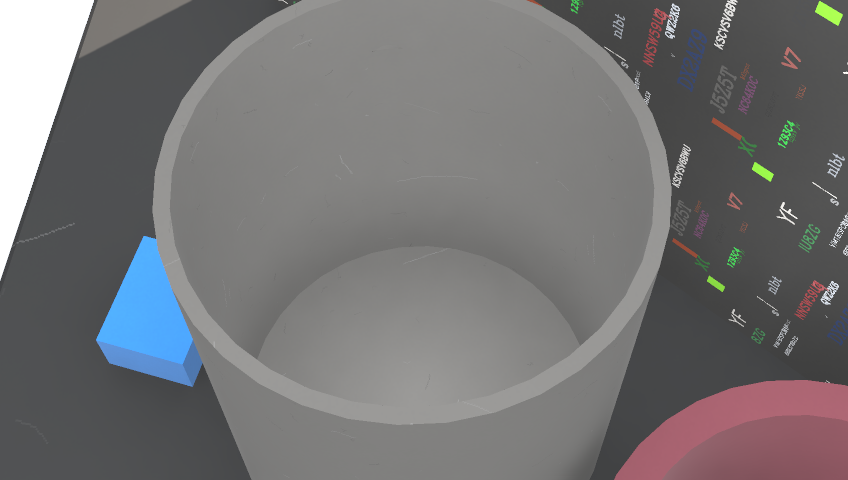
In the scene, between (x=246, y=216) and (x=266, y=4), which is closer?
(x=246, y=216)

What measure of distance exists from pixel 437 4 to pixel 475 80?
0.02 metres

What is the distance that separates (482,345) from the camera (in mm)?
323

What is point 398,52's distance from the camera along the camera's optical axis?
26.3 centimetres

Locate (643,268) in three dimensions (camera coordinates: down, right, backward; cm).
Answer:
(0.5, 3.7, -21.7)

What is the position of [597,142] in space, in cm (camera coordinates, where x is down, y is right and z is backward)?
(-1.9, 3.4, -25.5)

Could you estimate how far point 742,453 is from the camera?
286mm

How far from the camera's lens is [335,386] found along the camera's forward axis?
0.32 m

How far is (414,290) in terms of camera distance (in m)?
0.33

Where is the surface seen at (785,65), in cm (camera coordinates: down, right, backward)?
(-3.3, 6.8, -24.3)

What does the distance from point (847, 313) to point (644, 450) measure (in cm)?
6.1

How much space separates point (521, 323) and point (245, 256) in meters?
0.08

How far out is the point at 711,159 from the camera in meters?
0.28

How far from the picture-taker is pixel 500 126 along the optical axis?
0.916 feet

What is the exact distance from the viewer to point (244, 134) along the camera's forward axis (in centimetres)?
25.8

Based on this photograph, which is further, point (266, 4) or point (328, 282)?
point (266, 4)

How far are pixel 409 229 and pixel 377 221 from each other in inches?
0.40

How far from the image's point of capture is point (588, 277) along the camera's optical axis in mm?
295

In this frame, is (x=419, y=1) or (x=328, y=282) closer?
(x=419, y=1)

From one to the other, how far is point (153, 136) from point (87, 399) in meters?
0.08

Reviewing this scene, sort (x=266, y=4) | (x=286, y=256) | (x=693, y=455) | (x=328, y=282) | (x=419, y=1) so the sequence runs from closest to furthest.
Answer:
(x=419, y=1) → (x=693, y=455) → (x=286, y=256) → (x=328, y=282) → (x=266, y=4)

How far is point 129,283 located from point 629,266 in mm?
133

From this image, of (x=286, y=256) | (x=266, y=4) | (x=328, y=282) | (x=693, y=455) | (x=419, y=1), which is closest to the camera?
(x=419, y=1)
